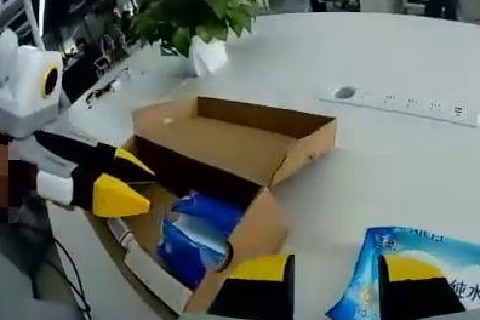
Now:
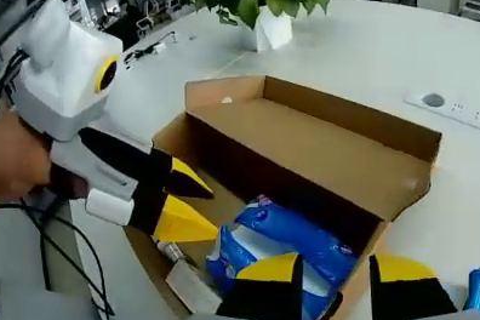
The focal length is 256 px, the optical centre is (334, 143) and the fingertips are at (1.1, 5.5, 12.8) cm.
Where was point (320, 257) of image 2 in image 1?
[229, 225]
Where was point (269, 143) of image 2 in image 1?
[198, 149]
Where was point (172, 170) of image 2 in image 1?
[115, 157]
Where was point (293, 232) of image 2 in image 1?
[212, 210]
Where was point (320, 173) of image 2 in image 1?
[232, 164]
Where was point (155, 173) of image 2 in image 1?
[99, 162]
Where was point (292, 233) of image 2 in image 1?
[211, 211]
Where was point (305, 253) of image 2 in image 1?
[219, 225]
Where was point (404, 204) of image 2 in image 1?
[274, 171]
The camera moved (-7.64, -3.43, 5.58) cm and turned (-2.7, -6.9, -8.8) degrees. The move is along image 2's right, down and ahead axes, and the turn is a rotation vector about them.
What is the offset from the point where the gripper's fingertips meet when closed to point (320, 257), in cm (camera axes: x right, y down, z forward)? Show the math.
Match in image 1: (229, 225)
Lens distortion: too large to triangulate
Estimated depth ≈ 19.4 cm
Right of the camera ≈ -1.1 cm
Down from the camera ≈ 9.3 cm
From the fingertips = (right, down, depth) - fingertips = (-1.1, 9.3, 19.4) - (1.1, 5.5, 12.8) = (-2.2, 3.8, 6.6) cm
If I closed now, would that point be between the fingertips? no
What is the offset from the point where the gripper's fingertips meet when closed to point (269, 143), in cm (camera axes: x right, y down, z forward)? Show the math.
Match in image 1: (198, 149)
Lens distortion: too large to triangulate
Estimated depth ≈ 25.7 cm
Right of the camera = (x - centre x) · depth / focal length = (269 - 334) · 25.7 / 256 = -6.5 cm
Down from the camera = (y - centre y) · depth / focal length = (143 - 143) · 25.7 / 256 = 0.0 cm
From the fingertips = (right, down, depth) - fingertips = (-6.5, 0.0, 25.7) - (1.1, 5.5, 12.8) = (-7.6, -5.5, 12.9) cm
If I closed now, would that point be between the fingertips? no
